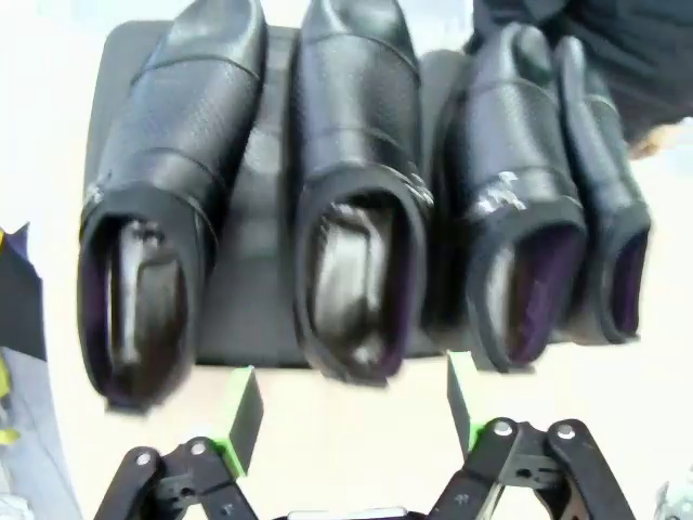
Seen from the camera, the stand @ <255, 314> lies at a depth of 0.272 m.
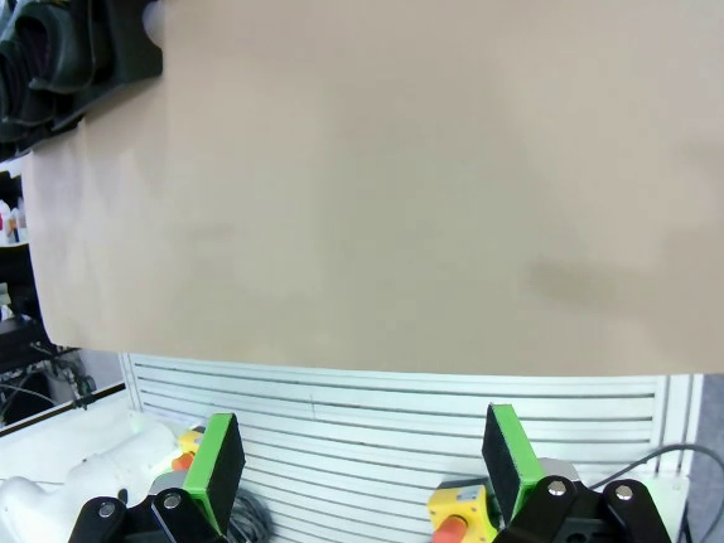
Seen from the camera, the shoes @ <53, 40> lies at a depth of 0.397 m.
